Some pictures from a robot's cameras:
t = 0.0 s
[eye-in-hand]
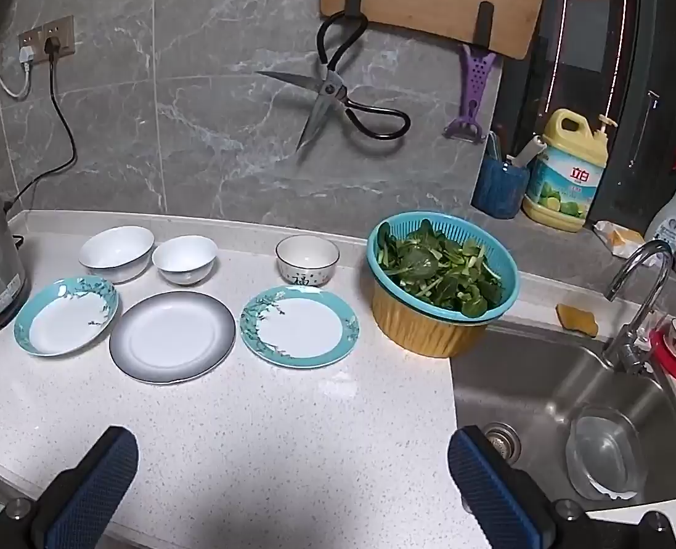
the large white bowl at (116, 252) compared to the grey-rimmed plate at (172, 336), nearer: the grey-rimmed plate
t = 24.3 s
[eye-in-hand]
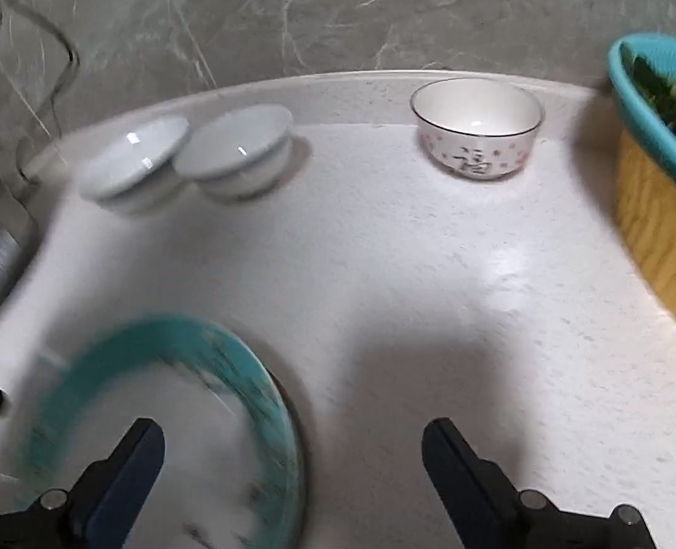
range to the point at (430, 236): 27.4 centimeters
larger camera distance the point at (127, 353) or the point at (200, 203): the point at (200, 203)
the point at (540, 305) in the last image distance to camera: 22.0 centimeters
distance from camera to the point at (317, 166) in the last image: 36.4 centimeters
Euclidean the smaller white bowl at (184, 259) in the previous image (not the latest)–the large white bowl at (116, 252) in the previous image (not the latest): 16.6 centimeters
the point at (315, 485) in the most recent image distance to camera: 17.7 centimeters
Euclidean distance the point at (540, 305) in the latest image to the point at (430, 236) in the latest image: 9.5 centimeters
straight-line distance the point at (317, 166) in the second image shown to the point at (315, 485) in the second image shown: 28.8 centimeters
